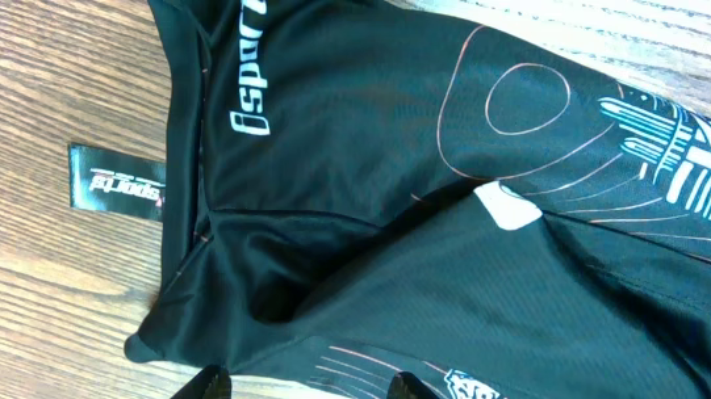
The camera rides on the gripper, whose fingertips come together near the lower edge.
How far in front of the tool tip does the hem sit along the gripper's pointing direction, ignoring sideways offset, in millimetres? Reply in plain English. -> It's 102mm.
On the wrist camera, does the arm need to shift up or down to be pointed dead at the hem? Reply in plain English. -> Head up to aim at the hem.
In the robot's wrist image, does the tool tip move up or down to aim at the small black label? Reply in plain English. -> Nudge it up.
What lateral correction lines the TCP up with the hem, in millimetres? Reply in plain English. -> Just about 51mm to the left.
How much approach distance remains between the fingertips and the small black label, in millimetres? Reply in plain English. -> That'd be 112mm.
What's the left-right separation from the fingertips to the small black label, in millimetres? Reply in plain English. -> For the small black label: 87mm to the left.
